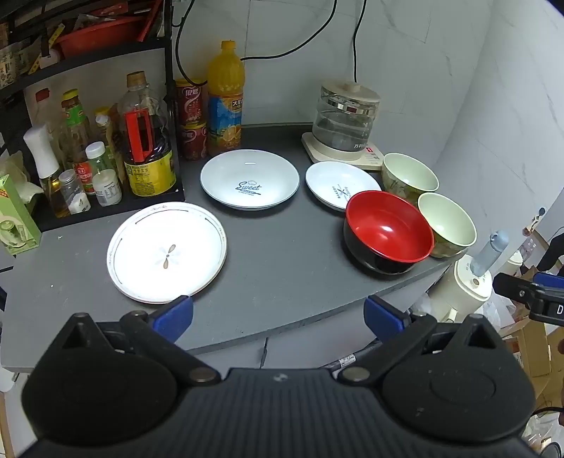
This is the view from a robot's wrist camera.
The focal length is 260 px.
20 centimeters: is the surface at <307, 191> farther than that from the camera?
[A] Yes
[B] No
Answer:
A
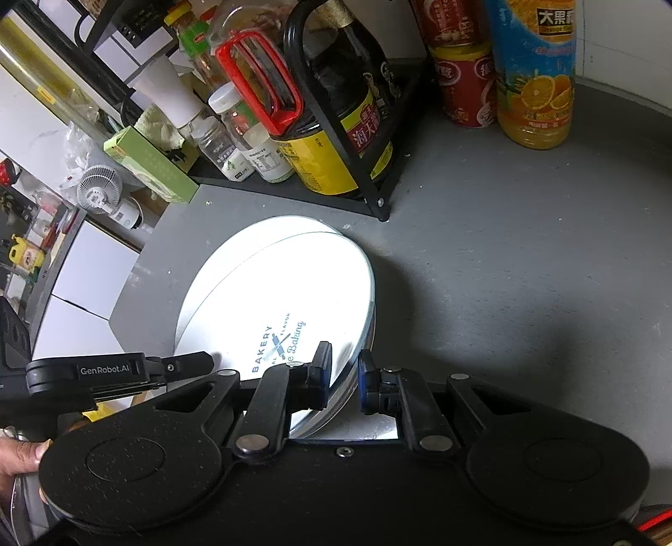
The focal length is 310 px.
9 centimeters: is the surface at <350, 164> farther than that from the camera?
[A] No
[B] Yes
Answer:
B
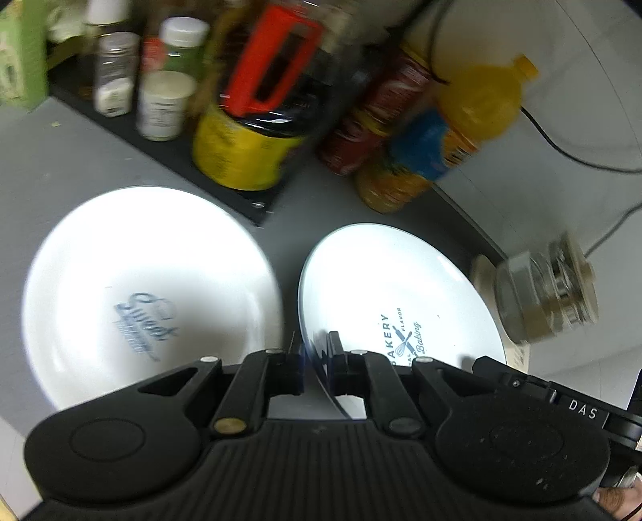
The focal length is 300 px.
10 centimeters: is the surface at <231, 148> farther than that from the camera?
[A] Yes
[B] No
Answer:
A
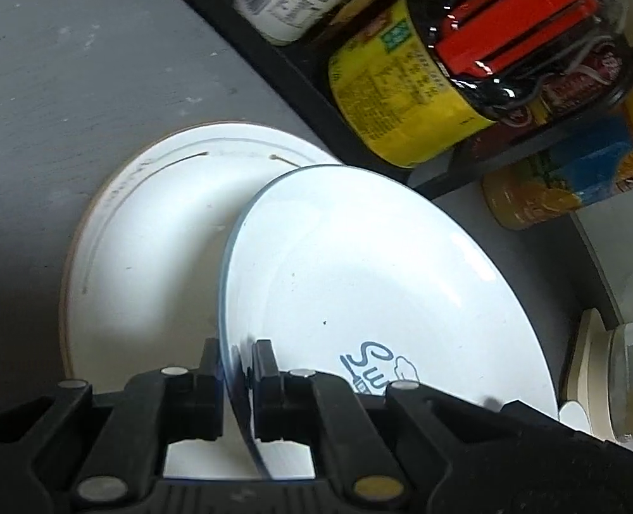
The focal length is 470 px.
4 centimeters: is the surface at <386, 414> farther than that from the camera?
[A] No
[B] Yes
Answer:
B
